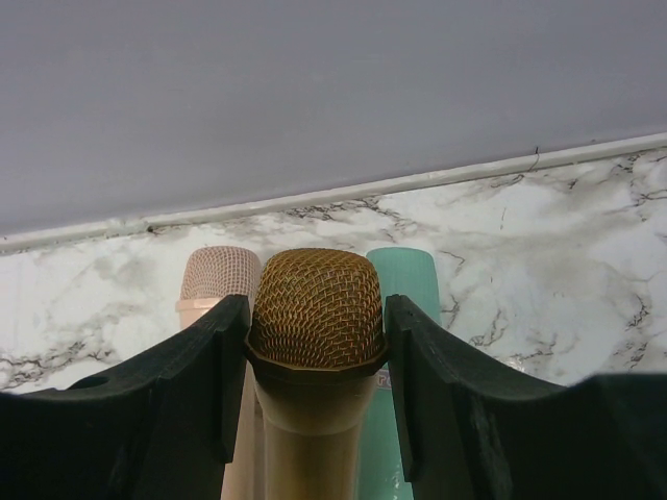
What depth does the camera see the point at (64, 111) at in cm? Digits only.
Answer:
18.8
What depth does the camera see the point at (170, 145) at in cm? Digits only.
Answer:
21.1
What depth does the camera see the point at (272, 101) at in cm? Digits only.
Answer:
19.3
